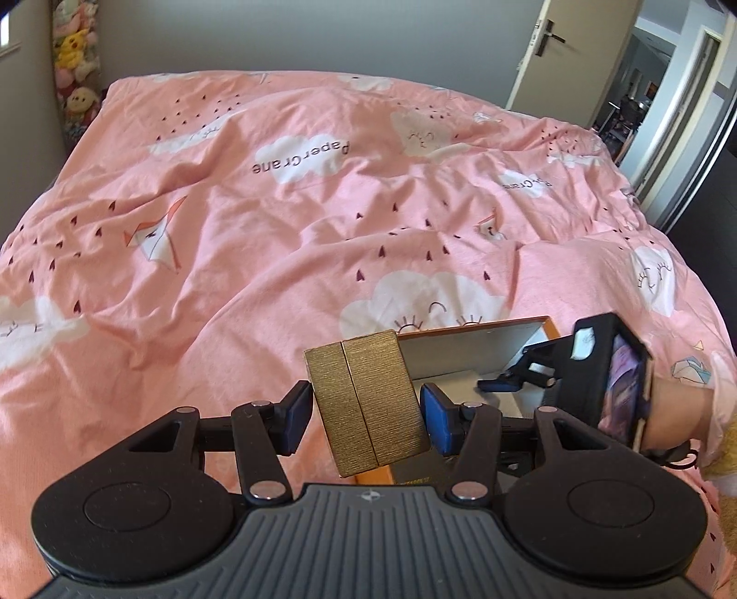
estimated depth of the pink cotton duvet cover at <302, 159>: 544 mm
the spot at <474, 150> z-depth: 786 mm
nearest to cam (the spot at <314, 100>|the spot at <230, 183>): the spot at <230, 183>
deeper object, the spot at <605, 445> vs the spot at <252, 359>: the spot at <252, 359>
